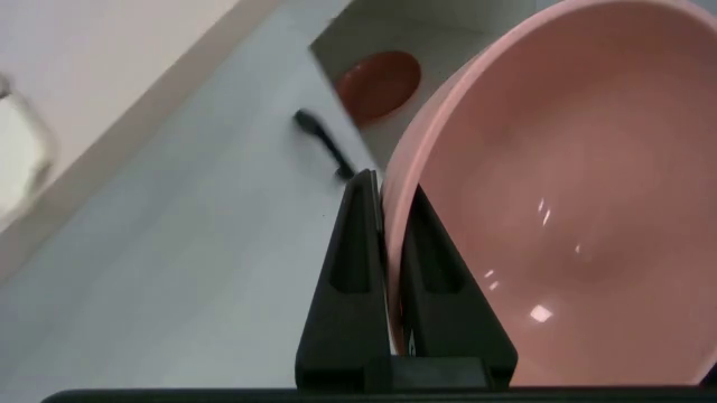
Operator: From this vantage point, how far off is the surface at <670, 71>? (in centimeters)
Robot: approximately 13.2 cm
Operator: More than 40 cm between the camera and the surface at <555, 90>? (yes/no)
Robot: no
Operator: How far is the surface at <248, 62> from me, looking through this camera? (in centimeters)
Robot: approximately 26.5 cm
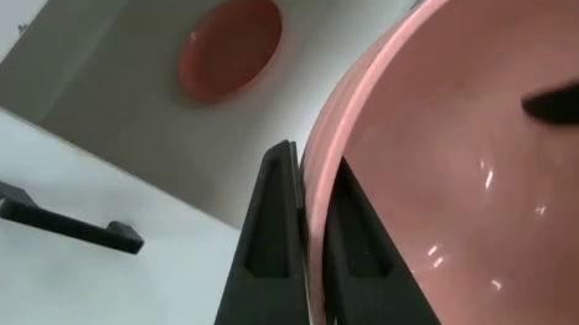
Operator: From this vantage point, how far off is the surface at <505, 118>? (in centimeters)
Robot: approximately 17.1 cm
Operator: More than 100 cm between the camera and the surface at <44, 99>? (yes/no)
Robot: no
Operator: How far is the surface at <176, 257> from me, looking through this camera? (in centimeters)
Robot: approximately 34.8 cm
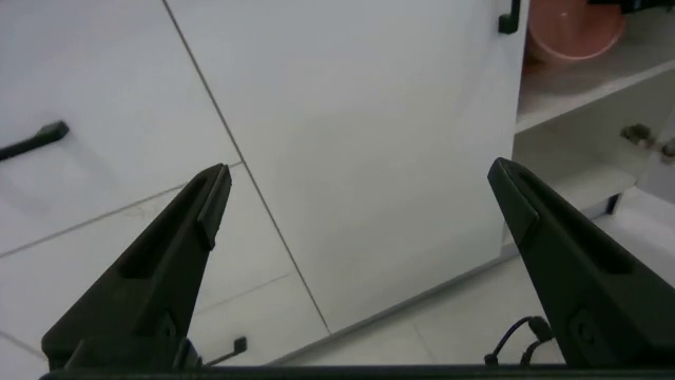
Operator: From this vantage point, how far off is the surface at <399, 20>? (in centimeters)
Robot: approximately 38.0 cm
Operator: More than 20 cm between the camera and the surface at <66, 297>? (yes/no)
Robot: yes
Operator: How far is the surface at <254, 79> from me, looking through this camera? (in centimeters)
Robot: approximately 36.9 cm
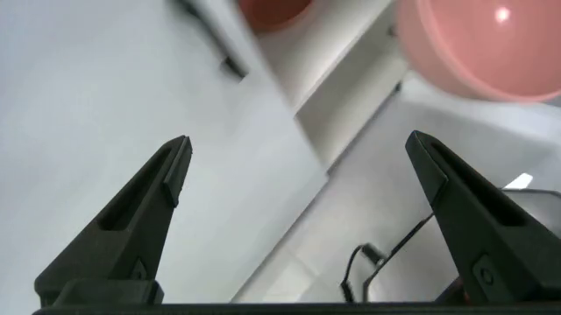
Operator: From this vantage point, how far off is the surface at <16, 202>? (in centimeters)
Robot: approximately 23.4 cm
Operator: More than 100 cm between the camera and the surface at <494, 139>? (yes/no)
Robot: no
Operator: How far is the surface at <295, 297> from me, looking through this camera? (in centimeters)
Robot: approximately 75.0 cm
